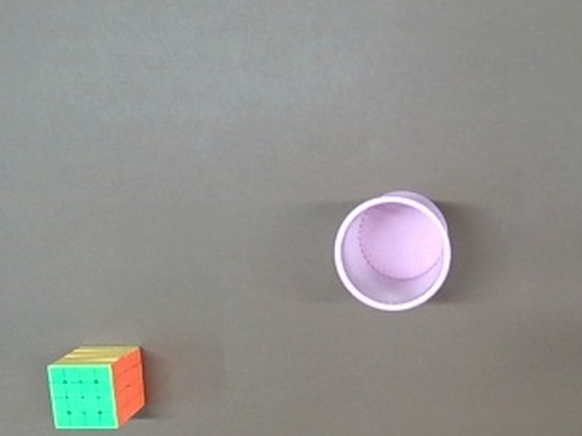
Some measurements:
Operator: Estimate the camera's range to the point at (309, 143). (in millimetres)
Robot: 659 mm
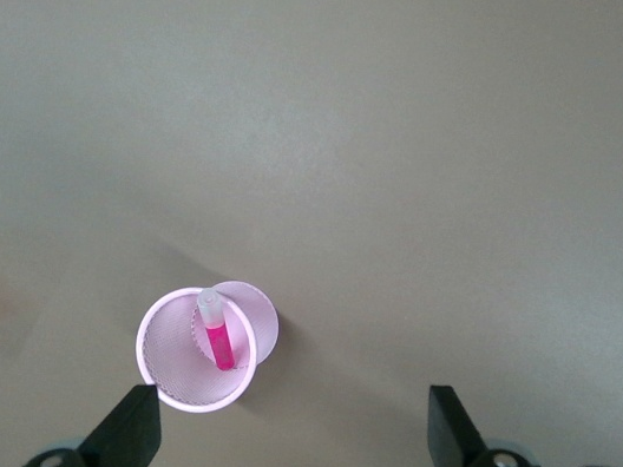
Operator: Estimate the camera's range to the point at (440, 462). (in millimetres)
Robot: 132 mm
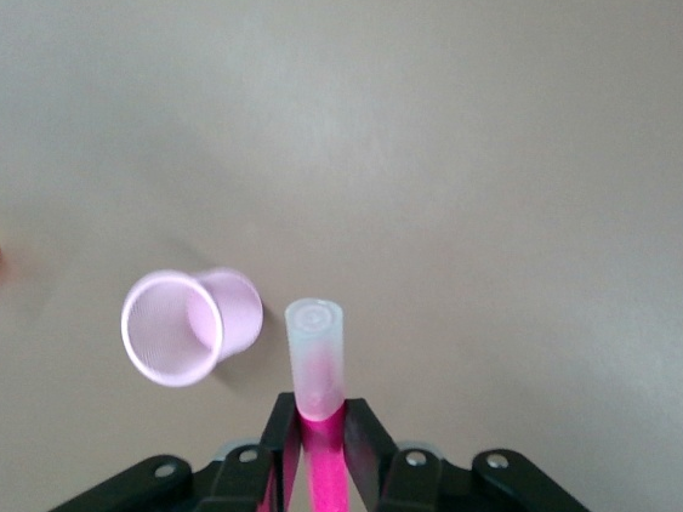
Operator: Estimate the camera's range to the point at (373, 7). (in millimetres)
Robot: 431 mm
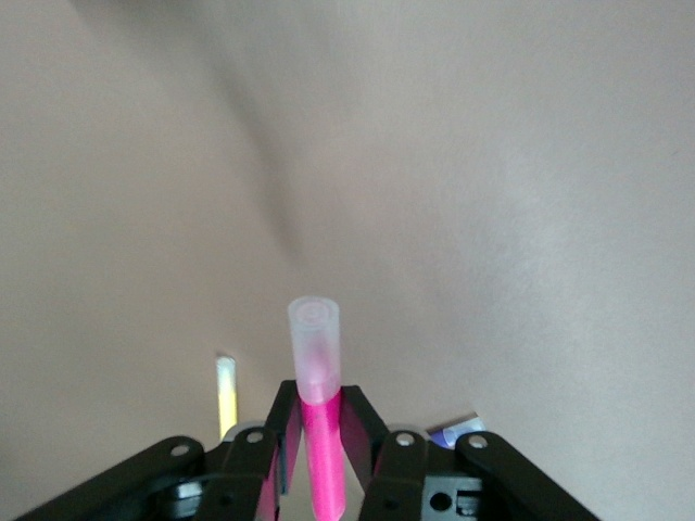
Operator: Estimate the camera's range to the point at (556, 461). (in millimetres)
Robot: 390 mm
